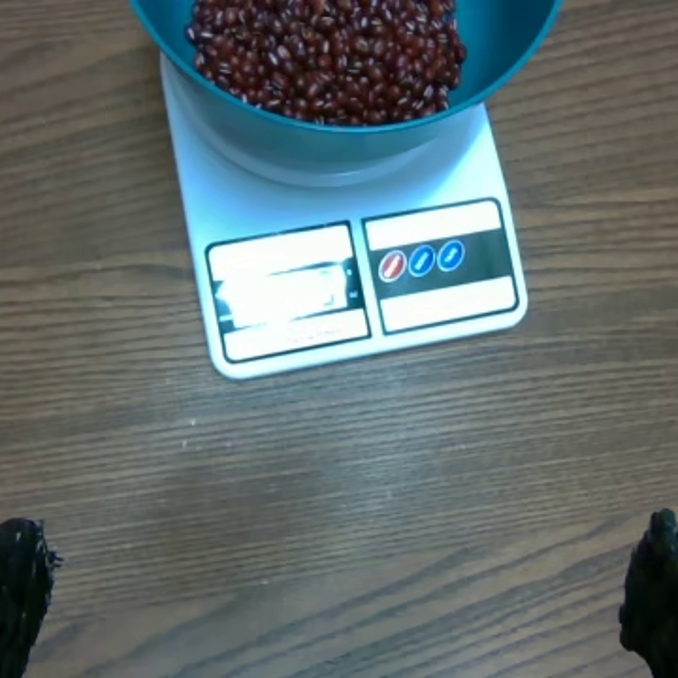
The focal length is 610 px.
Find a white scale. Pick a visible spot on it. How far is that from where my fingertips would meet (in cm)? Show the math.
Where the fingertips would meet: pixel (343, 557), depth ~ 9.5 cm
White scale: pixel (360, 262), depth ~ 28.6 cm
Ahead = object depth - fingertip depth = 28.6 - 9.5 = 19.1 cm
Right of the fingertips ~ 0.6 cm
Down from the fingertips ~ -7.0 cm
Distance = sqrt(ahead**2 + right**2 + down**2) = sqrt(19.1**2 + 0.6**2 + (-7.0)**2) = 20.4 cm
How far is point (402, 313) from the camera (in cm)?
28.7
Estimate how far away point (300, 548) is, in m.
0.28
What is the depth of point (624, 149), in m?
0.33
